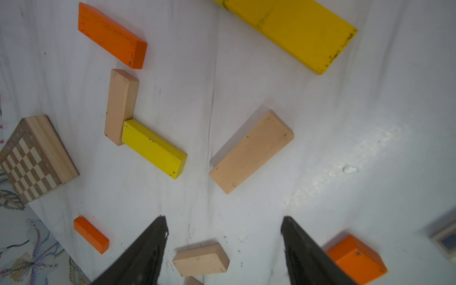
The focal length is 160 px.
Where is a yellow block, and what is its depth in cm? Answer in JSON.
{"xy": [153, 147], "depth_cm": 19.4}
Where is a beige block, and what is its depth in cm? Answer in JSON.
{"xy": [251, 151], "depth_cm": 14.9}
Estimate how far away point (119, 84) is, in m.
0.189
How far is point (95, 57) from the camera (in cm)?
21.4
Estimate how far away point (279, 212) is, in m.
0.170
